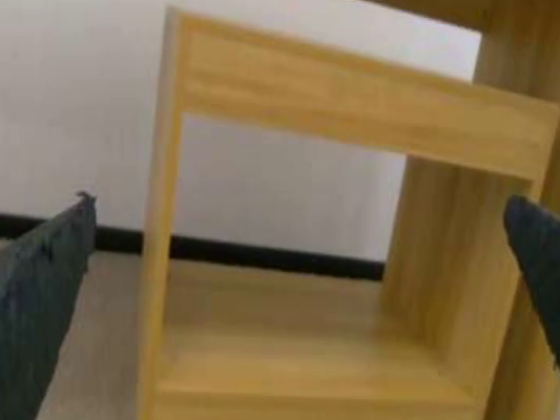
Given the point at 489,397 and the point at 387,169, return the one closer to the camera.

the point at 489,397

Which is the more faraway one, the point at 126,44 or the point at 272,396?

the point at 126,44

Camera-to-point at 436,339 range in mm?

roughly 1020mm

